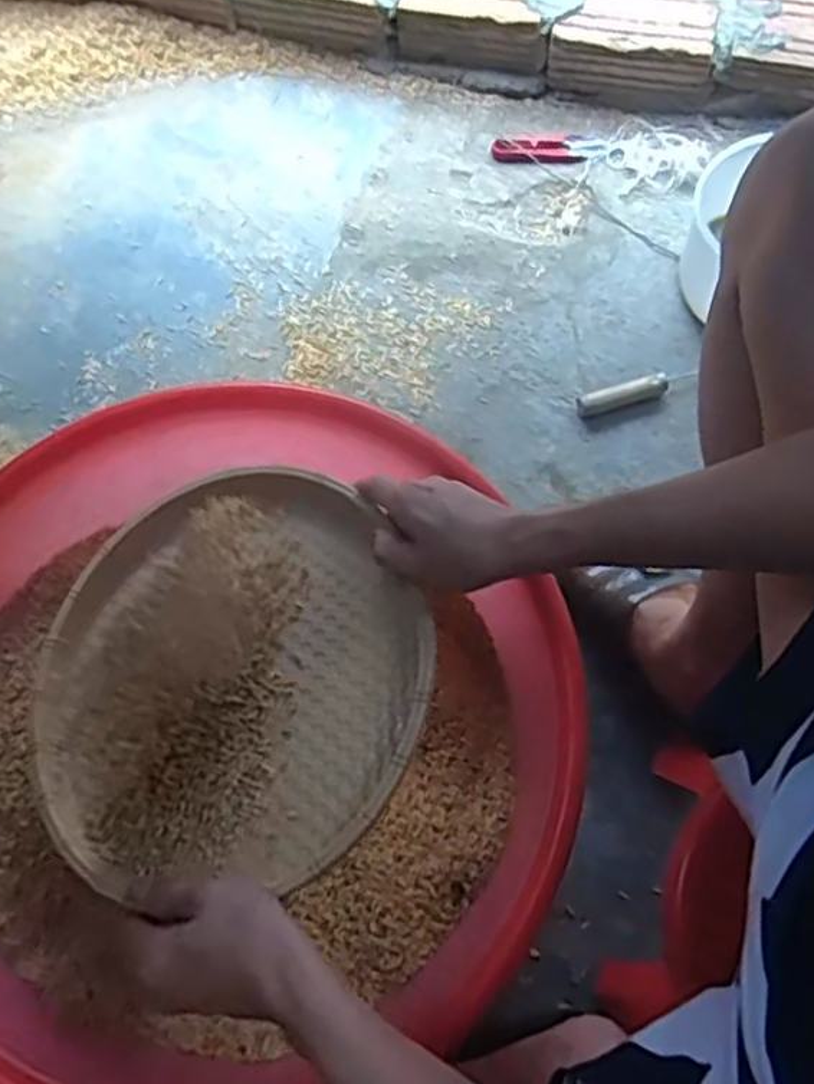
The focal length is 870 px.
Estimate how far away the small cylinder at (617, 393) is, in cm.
79.7
